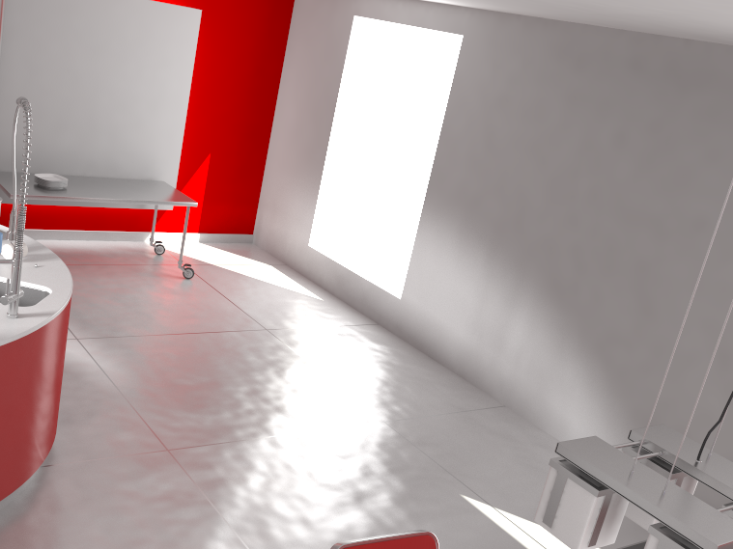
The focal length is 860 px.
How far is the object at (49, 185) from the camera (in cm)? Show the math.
Edges: (35, 184), (67, 184)
Actual size ≈ 26.0 cm
Size in the image = 67 - 35 = 32 px
Depth = focal length · actual size / size in the image = 860 · 26.0 / 32 = 698.8 cm
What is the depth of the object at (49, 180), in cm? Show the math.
Edges: (35, 178), (67, 180)
Actual size ≈ 26.0 cm
Size in the image = √((67 - 35)² + (180 - 178)²) = 32 px
Depth = focal length · actual size / size in the image = 860 · 26.0 / 32 = 698.8 cm
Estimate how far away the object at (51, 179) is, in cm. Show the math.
Edges: (34, 177), (67, 179)
Actual size ≈ 25.9 cm
Size in the image = √((67 - 34)² + (179 - 177)²) = 33 px
Depth = focal length · actual size / size in the image = 860 · 25.9 / 33 = 675.0 cm
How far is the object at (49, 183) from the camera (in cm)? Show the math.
Edges: (35, 184), (67, 184)
Actual size ≈ 25.8 cm
Size in the image = 67 - 35 = 32 px
Depth = focal length · actual size / size in the image = 860 · 25.8 / 32 = 693.4 cm
